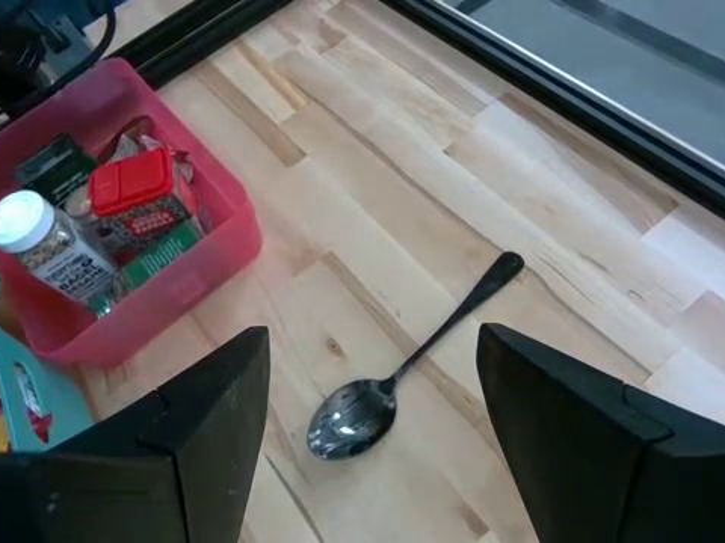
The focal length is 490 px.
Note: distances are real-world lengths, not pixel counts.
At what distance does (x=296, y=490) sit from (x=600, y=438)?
0.294 meters

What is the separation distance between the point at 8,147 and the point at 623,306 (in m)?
0.550

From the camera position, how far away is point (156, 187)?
1.173 feet

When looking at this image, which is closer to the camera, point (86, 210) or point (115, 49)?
point (86, 210)

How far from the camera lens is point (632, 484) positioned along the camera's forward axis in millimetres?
67

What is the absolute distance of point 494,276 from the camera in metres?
0.376

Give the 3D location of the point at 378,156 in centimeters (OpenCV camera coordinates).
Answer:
(1.4, -10.4, 44.5)

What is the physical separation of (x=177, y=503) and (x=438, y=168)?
397mm

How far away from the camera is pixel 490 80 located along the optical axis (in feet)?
1.529

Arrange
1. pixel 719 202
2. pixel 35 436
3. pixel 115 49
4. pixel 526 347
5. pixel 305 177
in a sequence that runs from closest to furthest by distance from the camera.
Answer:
1. pixel 526 347
2. pixel 35 436
3. pixel 719 202
4. pixel 305 177
5. pixel 115 49

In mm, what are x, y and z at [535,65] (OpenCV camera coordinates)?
(156, -187, 452)

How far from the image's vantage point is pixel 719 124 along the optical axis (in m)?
1.446

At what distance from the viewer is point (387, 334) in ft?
1.208

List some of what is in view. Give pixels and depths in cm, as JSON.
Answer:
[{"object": "metal spoon", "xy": [355, 418], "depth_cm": 32.7}, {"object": "red packet", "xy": [132, 187], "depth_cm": 35.9}, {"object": "jar", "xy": [49, 240], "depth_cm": 33.9}]

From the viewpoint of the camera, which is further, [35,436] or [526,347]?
[35,436]

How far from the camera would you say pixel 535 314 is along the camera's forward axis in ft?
1.177

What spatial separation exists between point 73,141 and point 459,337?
353 millimetres

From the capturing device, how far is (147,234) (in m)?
0.390
